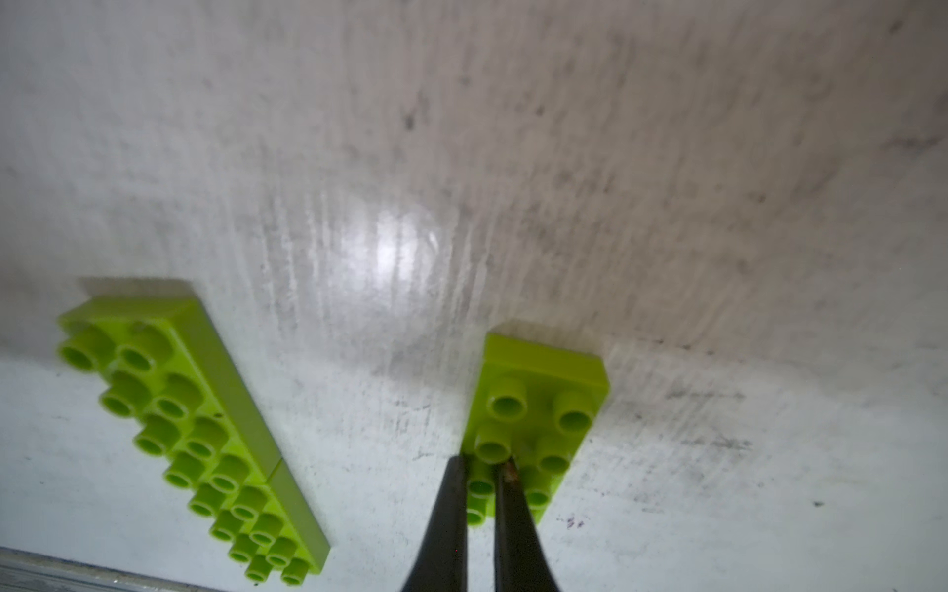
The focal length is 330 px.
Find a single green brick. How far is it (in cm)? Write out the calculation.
Position in the image: (542, 389)
Edges: (466, 425), (577, 450)
Size in pixels = √((577 − 466)² + (450 − 425)²) = 114 px
Actual size ≈ 3.0 cm
Depth = focal length × actual size / size in pixels = 330 × 3.0 / 114 = 8.7 cm
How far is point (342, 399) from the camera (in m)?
0.10
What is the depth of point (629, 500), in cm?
12.0
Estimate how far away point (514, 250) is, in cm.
7.7
